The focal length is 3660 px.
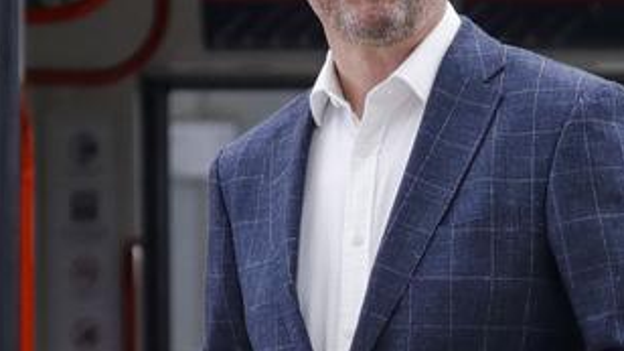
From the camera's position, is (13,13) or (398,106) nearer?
(398,106)

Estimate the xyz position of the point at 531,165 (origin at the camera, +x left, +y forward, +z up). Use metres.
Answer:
(-0.20, 3.26, 0.01)

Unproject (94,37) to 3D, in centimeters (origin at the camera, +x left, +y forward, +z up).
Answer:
(67, 1133, 43)

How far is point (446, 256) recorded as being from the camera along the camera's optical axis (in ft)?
10.6

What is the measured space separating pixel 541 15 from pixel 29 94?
1.63 m

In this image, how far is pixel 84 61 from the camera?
11.3m

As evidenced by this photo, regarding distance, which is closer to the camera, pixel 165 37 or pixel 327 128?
pixel 327 128

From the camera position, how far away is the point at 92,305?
11321 millimetres

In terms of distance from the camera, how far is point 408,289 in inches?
128

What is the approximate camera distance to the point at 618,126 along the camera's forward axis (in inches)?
129

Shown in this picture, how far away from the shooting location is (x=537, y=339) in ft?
10.8

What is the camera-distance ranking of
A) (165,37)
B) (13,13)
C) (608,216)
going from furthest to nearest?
(165,37)
(13,13)
(608,216)

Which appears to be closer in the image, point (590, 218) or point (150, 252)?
point (590, 218)

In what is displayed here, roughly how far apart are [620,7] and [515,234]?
26.2 feet

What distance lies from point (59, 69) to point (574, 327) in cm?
810

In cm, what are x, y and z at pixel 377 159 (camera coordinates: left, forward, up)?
(-6, 343, 2)

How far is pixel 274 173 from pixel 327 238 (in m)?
0.15

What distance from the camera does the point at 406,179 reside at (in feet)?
10.8

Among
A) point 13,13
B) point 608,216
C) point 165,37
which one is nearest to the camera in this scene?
point 608,216

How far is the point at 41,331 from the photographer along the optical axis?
11.3 m

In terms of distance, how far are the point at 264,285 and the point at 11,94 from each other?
9.53 feet

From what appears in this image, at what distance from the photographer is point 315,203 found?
352cm

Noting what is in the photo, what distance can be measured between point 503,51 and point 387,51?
0.42 feet
